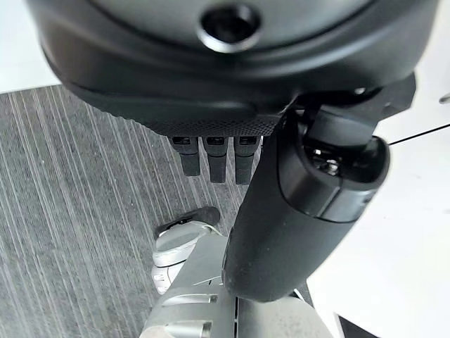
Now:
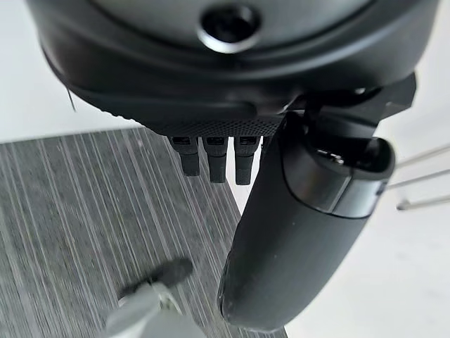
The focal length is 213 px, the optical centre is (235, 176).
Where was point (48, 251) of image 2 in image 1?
[94, 189]
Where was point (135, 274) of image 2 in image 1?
[168, 216]
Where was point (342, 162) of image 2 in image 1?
on the gripper
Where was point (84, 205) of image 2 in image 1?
[122, 151]
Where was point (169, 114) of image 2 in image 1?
on the gripper
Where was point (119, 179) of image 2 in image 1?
hidden
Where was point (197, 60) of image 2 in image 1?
on the gripper
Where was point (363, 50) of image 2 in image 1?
on the gripper
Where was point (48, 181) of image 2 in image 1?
[89, 126]
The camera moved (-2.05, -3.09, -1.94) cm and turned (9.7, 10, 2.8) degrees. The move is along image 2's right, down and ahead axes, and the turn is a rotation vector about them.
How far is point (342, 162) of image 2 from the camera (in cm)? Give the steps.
In image 1: it moves with the camera, so can't triangulate
Depth ≈ 6.2 cm
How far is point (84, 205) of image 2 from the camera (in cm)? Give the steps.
In image 1: (122, 151)
Lens distortion: small
With the camera's turn undone = (122, 151) rotated by (-9.7, -10, -2.8) degrees = (69, 194)
Parallax in x = 69 - 84 = -15 px
Pixels from centre = 69 - 235 = -166 px
Depth = (focal length · move right - pixels from centre · move ahead) / parallax = (213 · (-2.05) - (-166) · (-1.94)) / (-15) = (-436.65 - 322.04) / (-15) = -758.69 / (-15) = 50.6 cm
